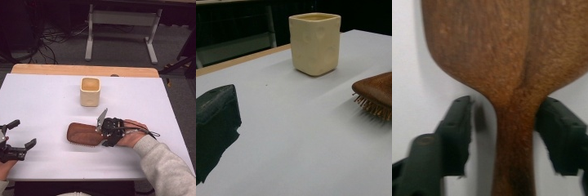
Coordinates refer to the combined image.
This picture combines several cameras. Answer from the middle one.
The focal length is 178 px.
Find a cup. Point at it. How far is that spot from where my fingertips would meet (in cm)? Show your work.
Where the fingertips would meet: pixel (322, 90), depth ≈ 10.8 cm
Cup: pixel (314, 38), depth ≈ 31.8 cm
Forward = object depth − fingertip depth = 31.8 − 10.8 = 21.0 cm
Right of the fingertips ≈ -0.4 cm
Down from the fingertips ≈ -10.2 cm
Distance = √(forward² + right² + down²) = √(21.0² + (-0.4)² + (-10.2)²) = 23.3 cm
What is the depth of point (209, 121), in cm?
6.7
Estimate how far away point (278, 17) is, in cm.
187.1
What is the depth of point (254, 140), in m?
0.224
